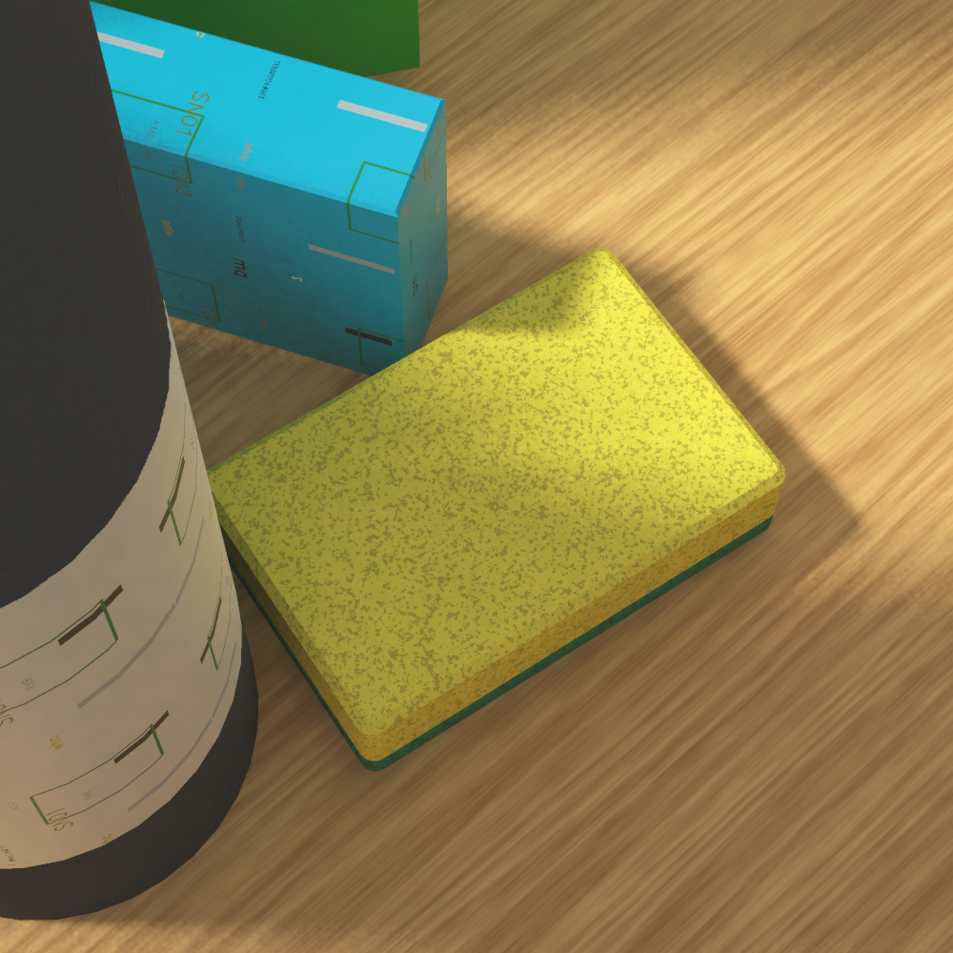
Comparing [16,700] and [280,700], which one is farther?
[280,700]

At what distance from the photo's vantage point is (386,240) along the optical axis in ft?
1.43

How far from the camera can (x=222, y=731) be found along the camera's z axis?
416 millimetres

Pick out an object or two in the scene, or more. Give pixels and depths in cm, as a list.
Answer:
- box [282,192]: 43.2 cm

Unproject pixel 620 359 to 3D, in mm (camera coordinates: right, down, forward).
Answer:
(31, -25, 465)

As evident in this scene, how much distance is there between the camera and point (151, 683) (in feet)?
1.19

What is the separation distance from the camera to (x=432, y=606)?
44.0cm

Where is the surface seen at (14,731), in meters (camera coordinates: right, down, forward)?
(-0.073, 0.041, 0.340)

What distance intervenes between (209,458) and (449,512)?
0.07m

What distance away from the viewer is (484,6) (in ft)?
1.77

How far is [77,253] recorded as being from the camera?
25.8cm

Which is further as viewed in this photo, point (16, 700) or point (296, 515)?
point (296, 515)

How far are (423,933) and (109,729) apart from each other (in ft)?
0.35

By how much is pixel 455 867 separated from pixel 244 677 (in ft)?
0.20

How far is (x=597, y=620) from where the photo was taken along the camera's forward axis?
456 millimetres

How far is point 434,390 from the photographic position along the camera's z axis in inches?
18.17

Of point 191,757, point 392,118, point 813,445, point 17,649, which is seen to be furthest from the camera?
point 813,445

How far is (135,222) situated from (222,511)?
0.556ft
